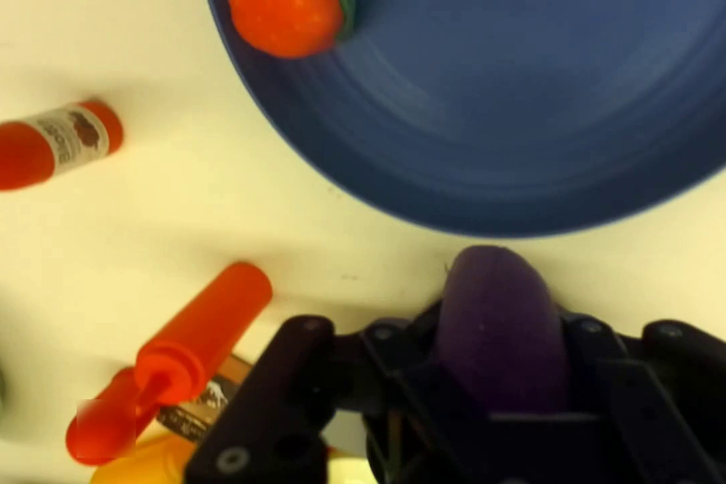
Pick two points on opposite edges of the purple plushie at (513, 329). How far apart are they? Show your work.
Actual span ~ 3.1 cm
Endpoints: (438, 328), (561, 330)
Apparent span = sqrt((561 - 438)**2 + (330 - 328)**2) = 123 px
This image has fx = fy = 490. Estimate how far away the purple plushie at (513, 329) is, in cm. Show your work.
Depth = focal length * actual span / apparent span = 490 * 3.1 / 123 = 12.3 cm
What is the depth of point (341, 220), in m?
0.278
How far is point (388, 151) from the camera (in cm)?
24.1
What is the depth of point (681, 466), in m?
0.073
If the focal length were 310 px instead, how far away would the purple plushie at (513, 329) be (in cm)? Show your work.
Depth = focal length * actual span / apparent span = 310 * 3.1 / 123 = 7.8 cm
